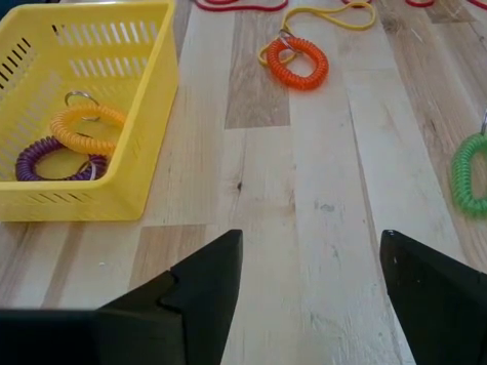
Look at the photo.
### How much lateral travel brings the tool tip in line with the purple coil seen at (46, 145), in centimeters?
left: 16.3 centimeters

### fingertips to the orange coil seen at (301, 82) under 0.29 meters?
yes

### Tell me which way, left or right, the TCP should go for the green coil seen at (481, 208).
right

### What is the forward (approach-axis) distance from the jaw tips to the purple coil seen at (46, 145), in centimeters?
11.4 centimeters

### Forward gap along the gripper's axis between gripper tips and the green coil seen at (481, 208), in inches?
2.9 inches

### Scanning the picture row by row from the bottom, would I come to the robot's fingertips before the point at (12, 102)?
yes

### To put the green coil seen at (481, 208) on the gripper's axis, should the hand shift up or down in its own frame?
down

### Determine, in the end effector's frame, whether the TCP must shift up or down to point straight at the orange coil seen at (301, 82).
up

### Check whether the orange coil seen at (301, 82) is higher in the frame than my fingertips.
yes

